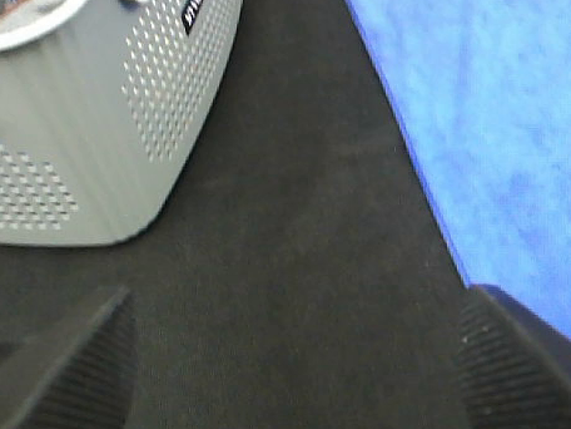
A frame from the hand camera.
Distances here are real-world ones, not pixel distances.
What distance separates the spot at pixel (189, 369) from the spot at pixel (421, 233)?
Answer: 0.178 m
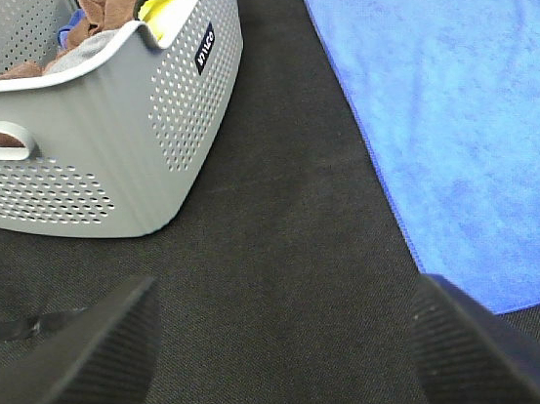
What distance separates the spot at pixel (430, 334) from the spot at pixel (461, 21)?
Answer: 0.578 m
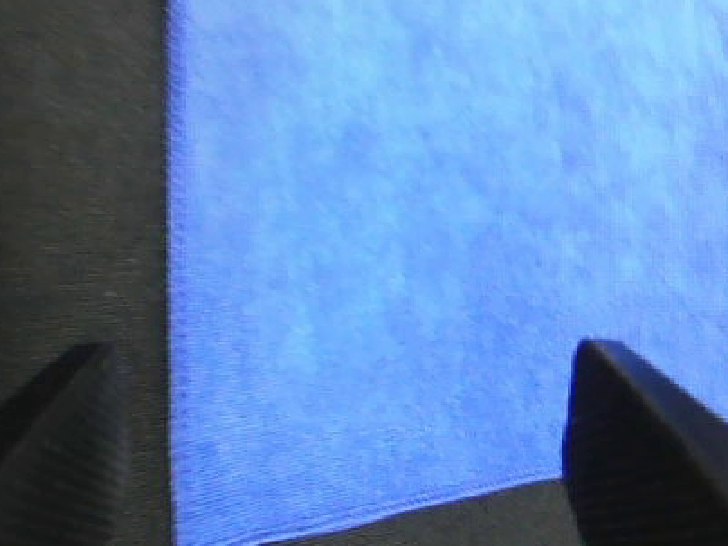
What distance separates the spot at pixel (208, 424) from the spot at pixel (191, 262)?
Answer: 0.047 m
